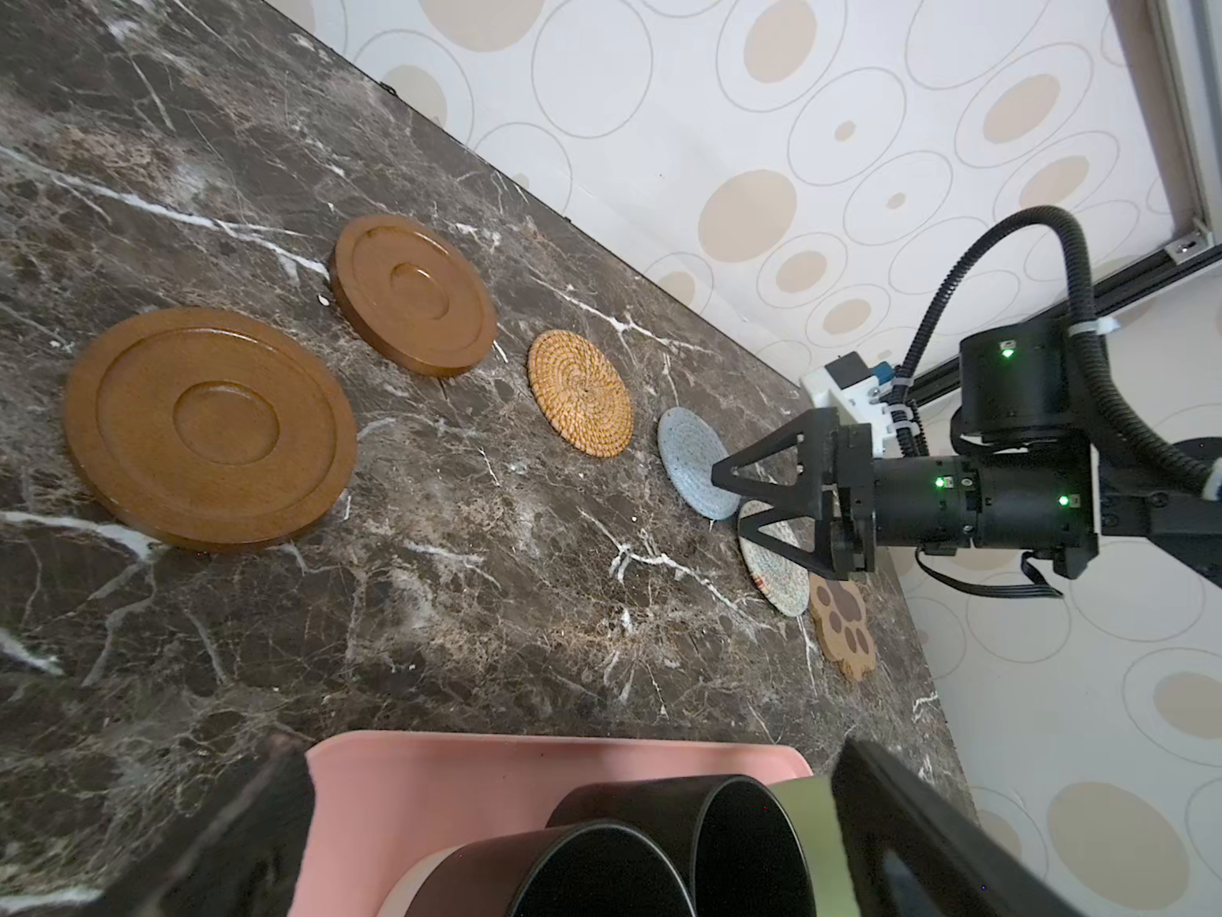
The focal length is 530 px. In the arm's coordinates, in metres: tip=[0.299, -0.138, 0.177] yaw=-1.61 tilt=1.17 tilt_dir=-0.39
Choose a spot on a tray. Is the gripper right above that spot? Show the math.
Tray: at (414, 794)
Where the gripper would land: (286, 818)
Gap right in the image ≈ 0.049 m
Gap up in the image ≈ 0.009 m
Image right, in the arm's axes = (cos(yaw), sin(yaw)) = (cos(-1.61), sin(-1.61)) = (-0.039, -0.999)
Image up, in the arm's axes = (-sin(yaw), cos(yaw)) = (0.999, -0.039)
Move = gap right × image right + gap up × image up = 0.049 × (-0.039, -0.999) + 0.009 × (0.999, -0.039) = (0.007, -0.049) m
New position = tip + move = (0.299, -0.138) + (0.007, -0.049) = (0.306, -0.187) m
Distance to move = √(0.007² + (-0.049)²) = 0.049 m
Lined up (within 0.02 m)? 0.049 ≥ 0.02, so no
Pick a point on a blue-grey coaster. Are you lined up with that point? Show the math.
Blue-grey coaster: at (692, 449)
Where the gripper would land: (286, 818)
Gap right in the image ≈ 0.272 m
Gap up in the image ≈ 0.276 m
Image right, in the arm's axes = (cos(yaw), sin(yaw)) = (cos(-1.61), sin(-1.61)) = (-0.039, -0.999)
Image up, in the arm's axes = (-sin(yaw), cos(yaw)) = (0.999, -0.039)
Move = gap right × image right + gap up × image up = 0.272 × (-0.039, -0.999) + 0.276 × (0.999, -0.039) = (0.265, -0.282) m
New position = tip + move = (0.299, -0.138) + (0.265, -0.282) = (0.564, -0.420) m
Distance to move = √(0.265² + (-0.282)²) = 0.387 m
Lined up (within 0.02 m)? 0.387 ≥ 0.02, so no
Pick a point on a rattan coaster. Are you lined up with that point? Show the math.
Rattan coaster: at (571, 373)
Where the gripper would land: (286, 818)
Gap right in the image ≈ 0.131 m
Gap up in the image ≈ 0.281 m
Image right, in the arm's axes = (cos(yaw), sin(yaw)) = (cos(-1.61), sin(-1.61)) = (-0.039, -0.999)
Image up, in the arm's axes = (-sin(yaw), cos(yaw)) = (0.999, -0.039)
Move = gap right × image right + gap up × image up = 0.131 × (-0.039, -0.999) + 0.281 × (0.999, -0.039) = (0.276, -0.142) m
New position = tip + move = (0.299, -0.138) + (0.276, -0.142) = (0.575, -0.280) m
Distance to move = √(0.276² + (-0.142)²) = 0.310 m
Lined up (within 0.02 m)? 0.310 ≥ 0.02, so no
